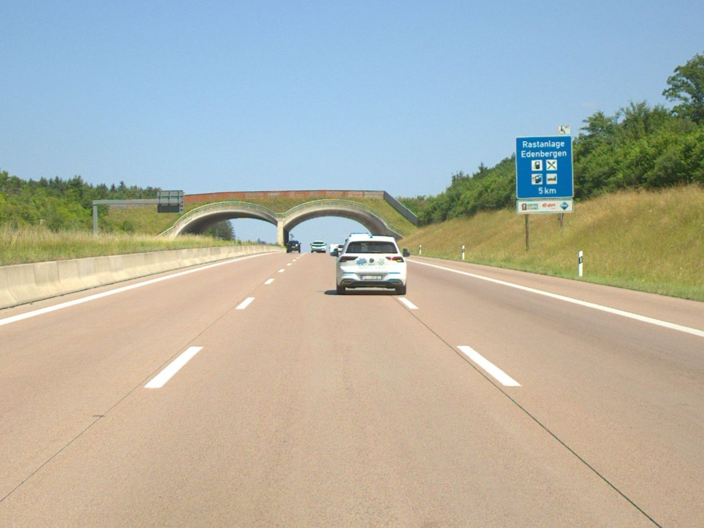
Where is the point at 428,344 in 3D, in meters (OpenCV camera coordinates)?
(1.02, 1.06, 23.31)

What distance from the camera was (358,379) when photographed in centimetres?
1789

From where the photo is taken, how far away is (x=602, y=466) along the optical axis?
11462 millimetres

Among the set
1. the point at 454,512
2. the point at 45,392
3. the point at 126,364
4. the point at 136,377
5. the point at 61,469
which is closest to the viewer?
the point at 454,512

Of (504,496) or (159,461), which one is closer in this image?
(504,496)

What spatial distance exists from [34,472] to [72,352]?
10.6 m

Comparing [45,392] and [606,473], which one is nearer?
[606,473]

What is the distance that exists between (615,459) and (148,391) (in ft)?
19.5

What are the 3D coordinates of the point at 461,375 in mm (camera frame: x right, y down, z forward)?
(1141, 1159, 18415)

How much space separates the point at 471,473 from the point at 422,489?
763mm

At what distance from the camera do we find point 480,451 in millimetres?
12136

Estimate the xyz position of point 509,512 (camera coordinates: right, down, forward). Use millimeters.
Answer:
(854, 1340, 9551)

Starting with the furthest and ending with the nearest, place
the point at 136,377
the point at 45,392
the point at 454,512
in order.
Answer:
the point at 136,377, the point at 45,392, the point at 454,512

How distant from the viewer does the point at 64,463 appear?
445 inches

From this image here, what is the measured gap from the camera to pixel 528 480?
423 inches

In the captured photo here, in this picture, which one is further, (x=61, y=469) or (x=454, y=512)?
(x=61, y=469)

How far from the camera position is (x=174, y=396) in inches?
624

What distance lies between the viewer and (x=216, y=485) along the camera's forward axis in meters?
10.4

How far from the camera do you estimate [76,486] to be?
10310mm

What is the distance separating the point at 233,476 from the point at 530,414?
4357mm

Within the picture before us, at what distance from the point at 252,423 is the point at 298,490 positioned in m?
3.54

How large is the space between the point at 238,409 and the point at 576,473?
446 centimetres

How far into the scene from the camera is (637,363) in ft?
66.2
